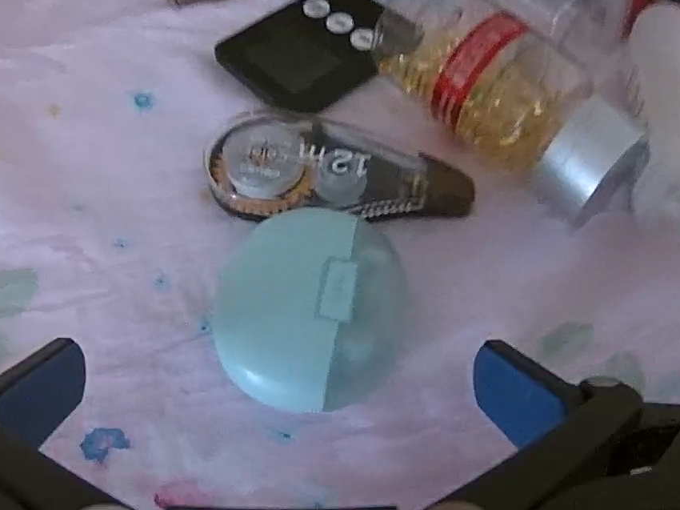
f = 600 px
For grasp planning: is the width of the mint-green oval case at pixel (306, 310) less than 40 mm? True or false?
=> false
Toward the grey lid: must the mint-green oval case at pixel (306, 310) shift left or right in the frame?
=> right
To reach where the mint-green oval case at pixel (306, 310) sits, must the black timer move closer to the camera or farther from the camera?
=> closer
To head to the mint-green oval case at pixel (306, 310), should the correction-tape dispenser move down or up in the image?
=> down
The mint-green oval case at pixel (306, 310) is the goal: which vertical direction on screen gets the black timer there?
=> down
